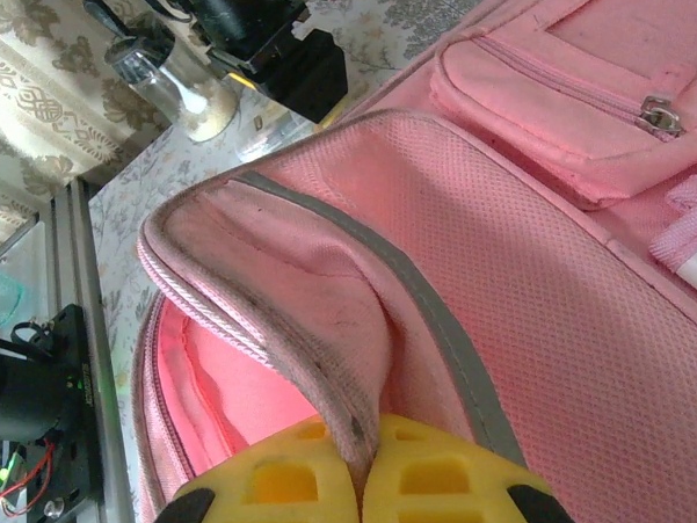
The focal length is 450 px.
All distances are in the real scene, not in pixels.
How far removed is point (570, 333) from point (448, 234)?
0.048 meters

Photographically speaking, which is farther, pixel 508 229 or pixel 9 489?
pixel 9 489

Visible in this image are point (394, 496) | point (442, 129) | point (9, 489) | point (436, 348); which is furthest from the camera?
point (9, 489)

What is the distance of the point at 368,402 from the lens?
7.5 centimetres

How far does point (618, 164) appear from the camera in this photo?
146 mm

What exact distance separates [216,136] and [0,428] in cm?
31.1

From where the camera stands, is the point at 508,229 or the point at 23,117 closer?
the point at 508,229

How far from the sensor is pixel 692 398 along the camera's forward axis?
4.32 inches

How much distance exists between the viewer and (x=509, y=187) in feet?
0.490

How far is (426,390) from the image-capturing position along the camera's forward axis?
0.314 ft

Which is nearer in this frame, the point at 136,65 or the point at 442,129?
the point at 442,129

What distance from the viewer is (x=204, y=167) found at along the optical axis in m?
0.454

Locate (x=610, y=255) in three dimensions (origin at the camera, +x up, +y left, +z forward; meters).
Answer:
(0.002, -0.077, 0.130)

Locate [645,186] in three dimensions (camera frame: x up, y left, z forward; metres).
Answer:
(0.025, -0.099, 0.148)

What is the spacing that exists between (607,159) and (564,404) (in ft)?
0.272

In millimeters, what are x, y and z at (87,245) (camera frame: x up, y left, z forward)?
(18, 289, 502)

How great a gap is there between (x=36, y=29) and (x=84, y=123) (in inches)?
4.28

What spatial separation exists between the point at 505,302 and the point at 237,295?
0.083 m

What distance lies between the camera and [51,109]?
52.8 cm

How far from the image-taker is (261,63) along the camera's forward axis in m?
0.300

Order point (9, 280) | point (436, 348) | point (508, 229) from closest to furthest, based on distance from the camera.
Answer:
point (436, 348)
point (508, 229)
point (9, 280)

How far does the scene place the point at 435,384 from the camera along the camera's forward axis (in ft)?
0.312

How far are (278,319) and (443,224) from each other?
0.087 meters
